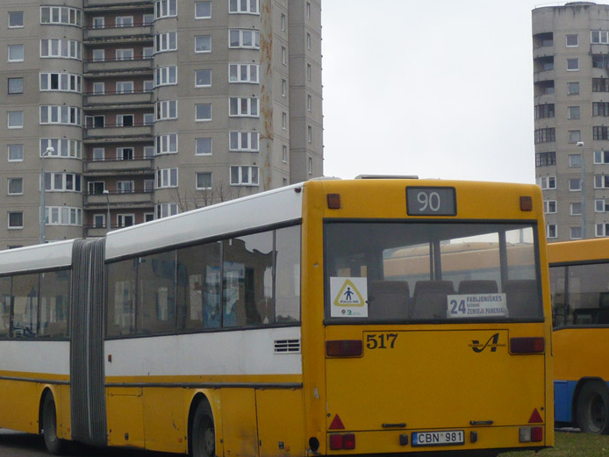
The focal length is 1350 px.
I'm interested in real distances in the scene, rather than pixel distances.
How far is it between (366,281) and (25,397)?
9699mm

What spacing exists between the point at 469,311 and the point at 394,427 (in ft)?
4.33

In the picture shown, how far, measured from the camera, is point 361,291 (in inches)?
491

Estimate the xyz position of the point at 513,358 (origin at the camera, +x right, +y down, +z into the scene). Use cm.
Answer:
(200, 124, 1298)

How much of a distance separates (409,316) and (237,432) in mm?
2350

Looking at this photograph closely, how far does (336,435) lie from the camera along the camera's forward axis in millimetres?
12256

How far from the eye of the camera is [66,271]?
1950 cm

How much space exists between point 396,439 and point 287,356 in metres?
1.26

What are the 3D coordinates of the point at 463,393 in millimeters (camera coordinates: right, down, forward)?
(1490, 1544, 12733)

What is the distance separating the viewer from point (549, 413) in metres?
13.1

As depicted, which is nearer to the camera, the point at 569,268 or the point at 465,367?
the point at 465,367

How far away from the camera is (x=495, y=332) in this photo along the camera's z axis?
508 inches

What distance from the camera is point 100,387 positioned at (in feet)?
58.7

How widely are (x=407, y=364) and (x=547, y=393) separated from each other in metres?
1.53

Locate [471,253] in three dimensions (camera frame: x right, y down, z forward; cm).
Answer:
(161, 24, 1305)

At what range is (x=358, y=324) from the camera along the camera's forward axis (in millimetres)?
12413

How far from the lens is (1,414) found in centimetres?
2171

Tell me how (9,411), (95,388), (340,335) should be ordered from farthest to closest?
(9,411) → (95,388) → (340,335)

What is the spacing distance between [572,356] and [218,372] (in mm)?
8200

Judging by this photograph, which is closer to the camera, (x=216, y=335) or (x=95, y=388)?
(x=216, y=335)

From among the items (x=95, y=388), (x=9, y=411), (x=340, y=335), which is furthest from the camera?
(x=9, y=411)

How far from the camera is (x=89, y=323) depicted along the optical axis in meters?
18.4

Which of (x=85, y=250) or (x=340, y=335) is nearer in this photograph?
(x=340, y=335)
